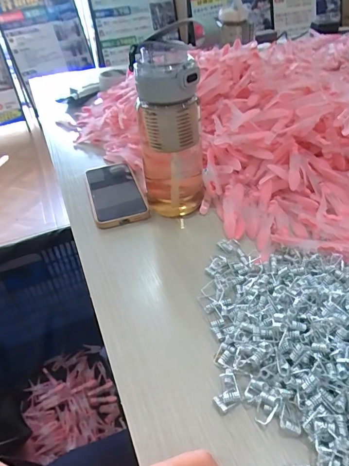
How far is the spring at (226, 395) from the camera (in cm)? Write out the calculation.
Endpoints: (227, 369), (226, 413)
Physical span ≈ 3.7 cm
Span in pixels = sqrt((227 - 226)^2 + (413 - 369)^2) = 44 px
Focal length ≈ 360 px
Distance = focal length * physical span / span in pixels = 360 * 3.7 / 44 = 30.3 cm
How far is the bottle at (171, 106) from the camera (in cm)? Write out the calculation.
Endpoints: (157, 30), (183, 216)
Physical span ≈ 24.4 cm
Span in pixels = sqrt((183 - 157)^2 + (216 - 30)^2) = 188 px
Distance = focal length * physical span / span in pixels = 360 * 24.4 / 188 = 46.7 cm
